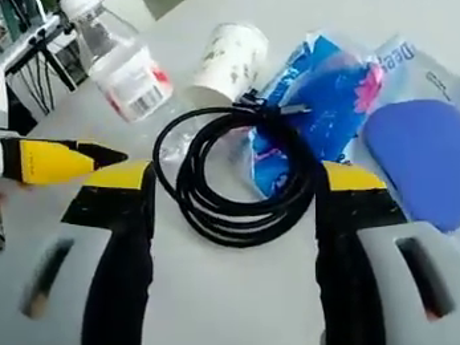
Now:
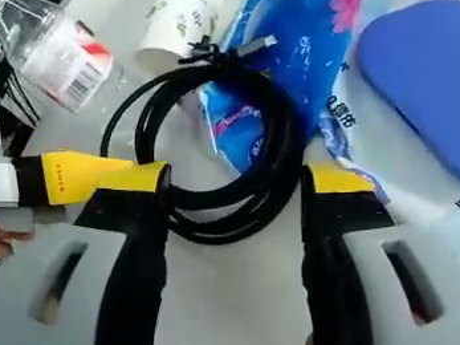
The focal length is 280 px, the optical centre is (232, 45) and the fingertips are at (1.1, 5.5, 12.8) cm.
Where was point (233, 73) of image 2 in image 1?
[274, 125]
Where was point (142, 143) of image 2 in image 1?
[196, 166]
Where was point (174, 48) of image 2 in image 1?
[225, 91]
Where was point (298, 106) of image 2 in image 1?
[317, 157]
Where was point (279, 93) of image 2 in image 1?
[305, 147]
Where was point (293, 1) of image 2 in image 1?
[328, 80]
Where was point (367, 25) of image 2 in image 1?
[377, 109]
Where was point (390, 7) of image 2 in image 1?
[397, 98]
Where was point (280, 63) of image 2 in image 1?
[309, 124]
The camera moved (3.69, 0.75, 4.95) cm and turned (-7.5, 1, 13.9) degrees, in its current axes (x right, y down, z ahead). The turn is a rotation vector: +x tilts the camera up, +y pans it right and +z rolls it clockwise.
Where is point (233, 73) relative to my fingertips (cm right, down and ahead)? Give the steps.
Same point in image 1: (274, 125)
Lens distortion: small
With the camera's turn undone = (274, 125) rotated by (7.5, -1, -13.9) degrees = (281, 75)
Parallax in x = 281 - 233 = 48 px
Pixels from centre = 281 - 232 = 49 px
Depth = (focal length * move right - pixels from centre * move ahead) / parallax = (280 * 3.69 - 49 * 4.95) / 48 = (1033.2 - 242.55) / 48 = 790.65 / 48 = 16.5 cm
Right of the camera = (x - centre x) * depth / focal length = (233 - 232) * 16.5 / 280 = 0.1 cm
Down from the camera = (y - centre y) * depth / focal length = (73 - 45) * 16.5 / 280 = 1.6 cm
Offset = (right, down, depth) - fingertips = (0.1, 1.6, 16.5) - (1.1, 5.5, 12.8) = (-1.0, -3.9, 3.7) cm
If I closed now, would that point be between the fingertips? no
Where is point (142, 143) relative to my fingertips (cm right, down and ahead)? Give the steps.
Same point in image 1: (196, 166)
Lens distortion: too large to triangulate
Depth by eye ≈ 15.0 cm
Right of the camera ≈ -5.2 cm
Down from the camera ≈ 5.8 cm
Offset = (right, down, depth) - fingertips = (-5.2, 5.8, 15.0) - (1.1, 5.5, 12.8) = (-6.3, 0.3, 2.2) cm
If I closed now, would that point be between the fingertips? no
